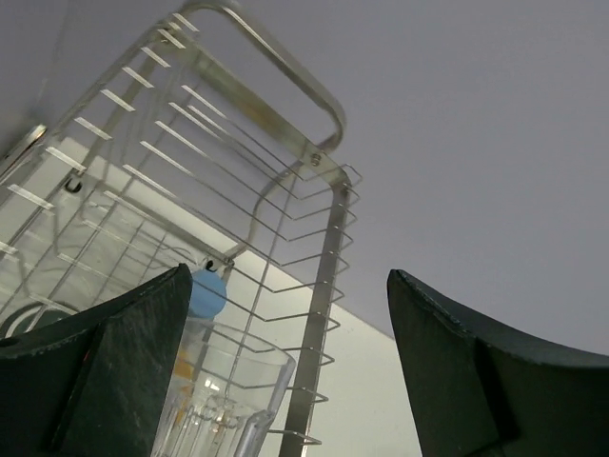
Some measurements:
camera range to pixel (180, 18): 32.8 cm
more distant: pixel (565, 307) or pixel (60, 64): Pixel (565, 307)
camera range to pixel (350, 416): 79.8 cm
